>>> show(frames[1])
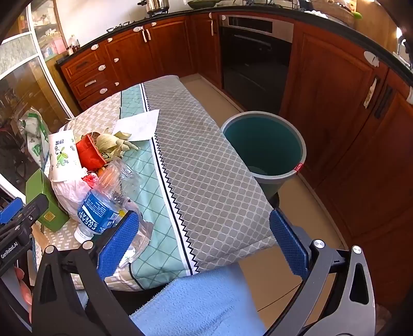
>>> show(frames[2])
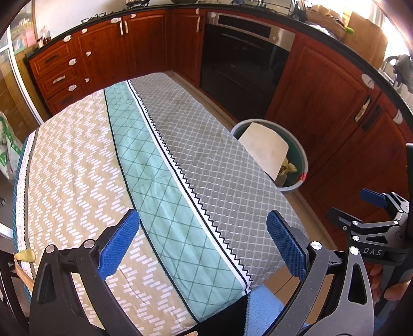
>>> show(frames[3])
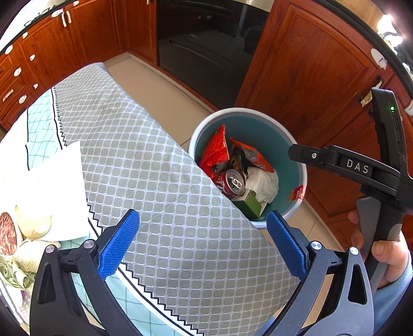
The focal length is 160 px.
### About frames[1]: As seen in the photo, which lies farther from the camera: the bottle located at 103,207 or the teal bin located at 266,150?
the teal bin

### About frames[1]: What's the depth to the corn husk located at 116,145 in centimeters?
28.5 cm

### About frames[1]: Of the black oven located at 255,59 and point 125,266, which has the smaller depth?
point 125,266

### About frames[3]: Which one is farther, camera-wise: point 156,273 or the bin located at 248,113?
the bin located at 248,113

